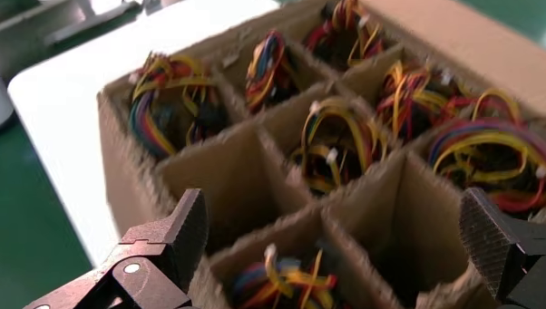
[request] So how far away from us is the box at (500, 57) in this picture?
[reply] 12.8 inches.
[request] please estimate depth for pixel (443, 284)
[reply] 12.2 inches.
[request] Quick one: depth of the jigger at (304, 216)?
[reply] No jigger in this image.
